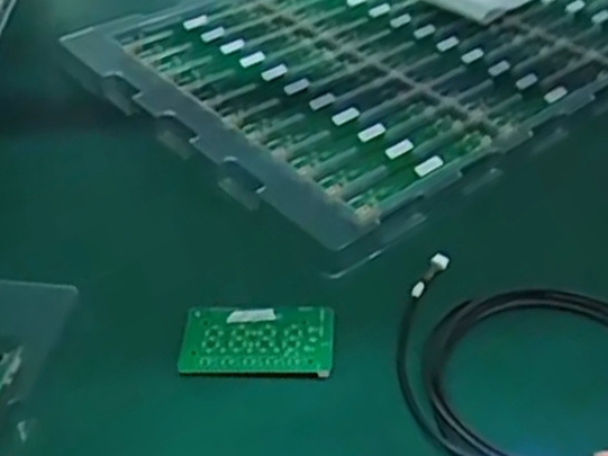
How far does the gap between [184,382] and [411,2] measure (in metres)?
0.573

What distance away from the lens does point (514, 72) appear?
33.79 inches

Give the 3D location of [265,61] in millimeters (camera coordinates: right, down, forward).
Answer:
(-40, -177, 891)

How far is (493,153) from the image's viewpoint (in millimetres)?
728

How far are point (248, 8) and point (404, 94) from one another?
0.248 meters

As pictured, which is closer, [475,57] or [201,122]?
[201,122]

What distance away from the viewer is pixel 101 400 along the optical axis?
56.4cm

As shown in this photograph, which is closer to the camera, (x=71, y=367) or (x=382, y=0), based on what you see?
(x=71, y=367)

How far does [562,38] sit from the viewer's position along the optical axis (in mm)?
902

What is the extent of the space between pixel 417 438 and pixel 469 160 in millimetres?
280

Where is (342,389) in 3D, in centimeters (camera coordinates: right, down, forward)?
(2.6, 10.9, 57.5)

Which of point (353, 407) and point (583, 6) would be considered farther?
point (583, 6)

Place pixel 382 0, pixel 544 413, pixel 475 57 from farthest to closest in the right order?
pixel 382 0, pixel 475 57, pixel 544 413

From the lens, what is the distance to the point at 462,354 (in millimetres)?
573

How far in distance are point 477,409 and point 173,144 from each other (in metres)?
0.380

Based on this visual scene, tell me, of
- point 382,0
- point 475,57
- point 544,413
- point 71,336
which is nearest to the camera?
point 544,413

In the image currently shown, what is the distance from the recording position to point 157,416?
560 millimetres

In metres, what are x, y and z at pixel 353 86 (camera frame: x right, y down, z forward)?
(0.050, -0.144, 0.849)

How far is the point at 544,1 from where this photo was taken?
3.168ft

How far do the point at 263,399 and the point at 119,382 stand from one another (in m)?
0.097

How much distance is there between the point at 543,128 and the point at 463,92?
0.294 ft

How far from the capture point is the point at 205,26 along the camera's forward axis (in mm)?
941

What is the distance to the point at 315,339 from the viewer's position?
0.597 m
